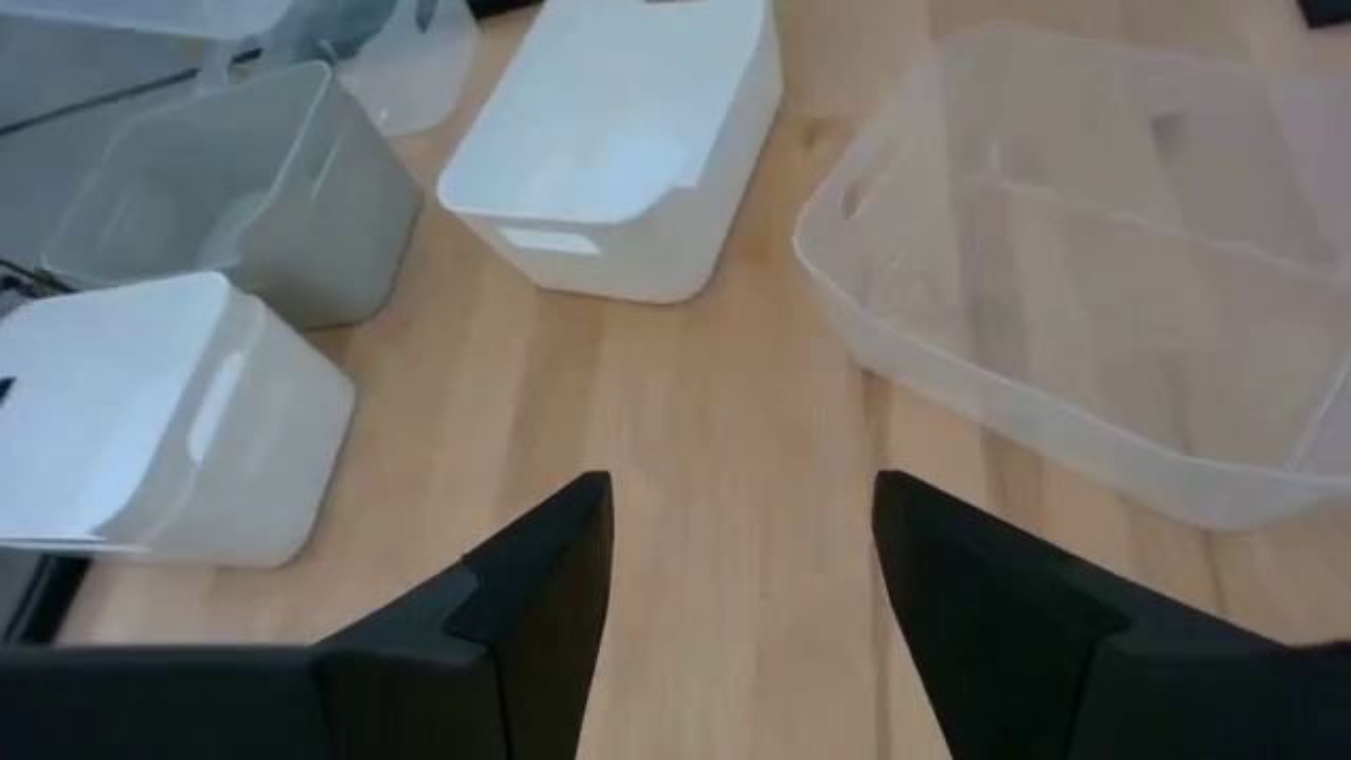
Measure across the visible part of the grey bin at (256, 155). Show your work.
Real size ≈ 21.8 cm
Edge pixels: (104, 158), (414, 213)
Apparent size = √((414 - 104)² + (213 - 158)²) = 315 px
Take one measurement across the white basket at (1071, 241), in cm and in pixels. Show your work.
Real size ≈ 17.2 cm
Edge pixels: (1058, 458), (1123, 50)
Apparent size = √((1123 - 1058)² + (458 - 50)²) = 413 px
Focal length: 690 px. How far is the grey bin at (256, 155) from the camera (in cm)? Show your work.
Depth = focal length · real size / apparent size = 690 · 21.8 / 315 = 47.8 cm
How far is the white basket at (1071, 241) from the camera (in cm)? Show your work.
Depth = focal length · real size / apparent size = 690 · 17.2 / 413 = 28.7 cm
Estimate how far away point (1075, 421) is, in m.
0.227
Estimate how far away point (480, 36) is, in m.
0.573
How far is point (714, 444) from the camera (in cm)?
33.2
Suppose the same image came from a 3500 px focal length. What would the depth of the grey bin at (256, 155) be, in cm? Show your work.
Depth = focal length · real size / apparent size = 3500 · 21.8 / 315 = 242.2 cm
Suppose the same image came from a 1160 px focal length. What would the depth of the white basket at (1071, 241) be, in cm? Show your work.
Depth = focal length · real size / apparent size = 1160 · 17.2 / 413 = 48.3 cm
